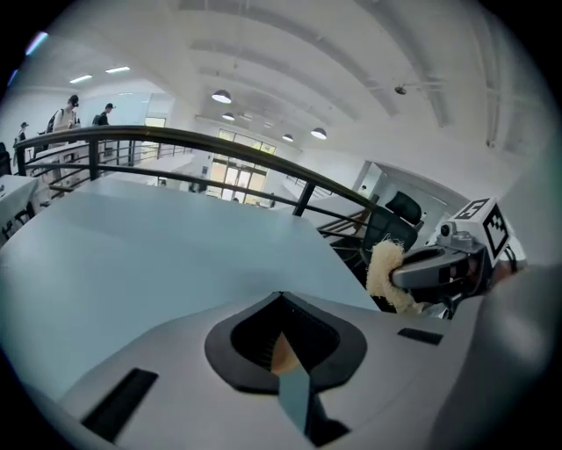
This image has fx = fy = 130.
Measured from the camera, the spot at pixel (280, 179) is 667 cm away.
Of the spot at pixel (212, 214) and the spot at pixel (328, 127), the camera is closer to the spot at pixel (212, 214).
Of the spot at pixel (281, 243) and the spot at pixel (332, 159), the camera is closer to the spot at pixel (281, 243).
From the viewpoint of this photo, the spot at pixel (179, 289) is 21 cm away.
